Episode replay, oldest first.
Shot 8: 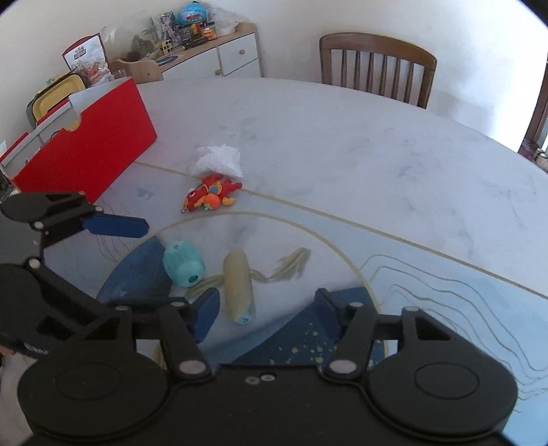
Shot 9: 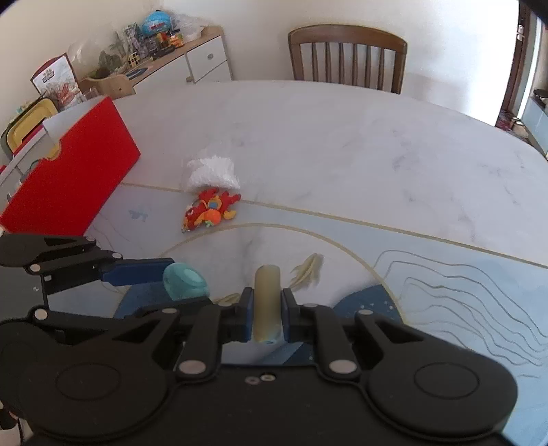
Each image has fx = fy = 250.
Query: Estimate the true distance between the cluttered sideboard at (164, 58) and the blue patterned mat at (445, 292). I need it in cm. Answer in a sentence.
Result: They're about 97.2 centimeters apart.
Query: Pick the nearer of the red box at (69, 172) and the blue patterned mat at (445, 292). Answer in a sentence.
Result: That's the blue patterned mat.
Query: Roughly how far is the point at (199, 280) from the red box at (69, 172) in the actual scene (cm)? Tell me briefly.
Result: Best guess: 21.5 centimeters.
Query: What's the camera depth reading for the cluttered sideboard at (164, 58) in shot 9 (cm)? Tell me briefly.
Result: Estimated at 68.0 centimeters.
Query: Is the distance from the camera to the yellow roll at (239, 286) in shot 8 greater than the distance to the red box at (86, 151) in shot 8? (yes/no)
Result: No
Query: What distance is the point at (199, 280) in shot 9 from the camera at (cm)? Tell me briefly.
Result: 16.6 centimeters.
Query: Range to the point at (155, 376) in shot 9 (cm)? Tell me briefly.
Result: About 5.0 centimeters.
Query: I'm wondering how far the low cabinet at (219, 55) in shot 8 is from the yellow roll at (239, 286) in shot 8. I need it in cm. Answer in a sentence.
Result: That's roughly 93.4 centimeters.
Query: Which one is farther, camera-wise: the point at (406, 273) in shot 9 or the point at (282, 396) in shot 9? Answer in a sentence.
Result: The point at (406, 273) in shot 9 is deeper.
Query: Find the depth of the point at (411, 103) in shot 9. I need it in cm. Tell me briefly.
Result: Roughly 32.6 centimeters.
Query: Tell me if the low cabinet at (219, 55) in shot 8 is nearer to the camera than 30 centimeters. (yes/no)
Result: No
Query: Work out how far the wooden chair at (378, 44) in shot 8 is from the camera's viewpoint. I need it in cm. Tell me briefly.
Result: 67.6 centimeters, roughly.
